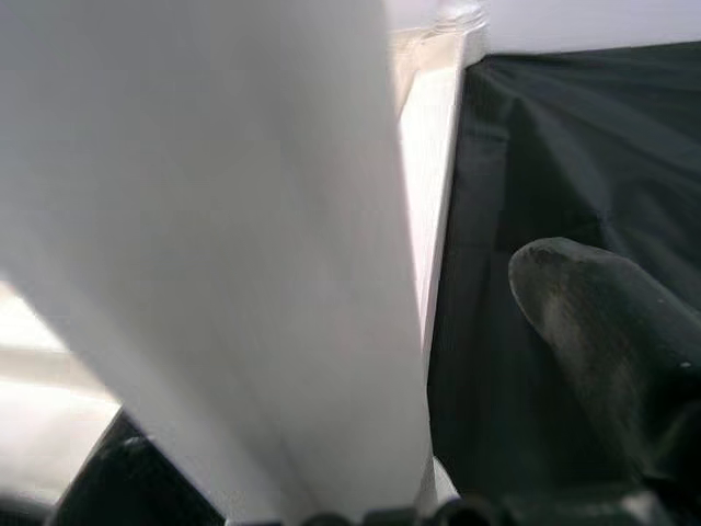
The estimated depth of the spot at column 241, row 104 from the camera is 7.6 cm.
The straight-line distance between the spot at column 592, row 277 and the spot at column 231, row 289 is 6.6 cm.
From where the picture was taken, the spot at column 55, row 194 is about 7.2 cm away.
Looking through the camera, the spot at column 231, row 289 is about 8.6 cm away.
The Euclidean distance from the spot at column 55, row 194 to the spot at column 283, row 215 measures 3.8 cm.
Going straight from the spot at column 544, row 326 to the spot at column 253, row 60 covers 7.2 cm.
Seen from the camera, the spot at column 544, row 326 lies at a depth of 8.5 cm.
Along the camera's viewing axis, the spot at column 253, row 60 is 7.5 cm out.
